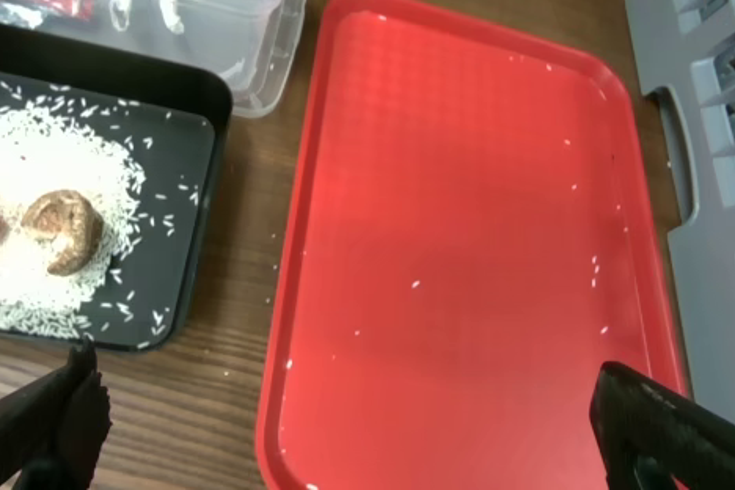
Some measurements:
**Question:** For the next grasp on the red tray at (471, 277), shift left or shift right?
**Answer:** right

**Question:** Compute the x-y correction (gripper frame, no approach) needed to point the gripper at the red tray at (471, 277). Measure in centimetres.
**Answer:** 8.9 right and 13.5 down

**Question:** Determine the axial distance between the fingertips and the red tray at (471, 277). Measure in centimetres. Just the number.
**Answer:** 24.0

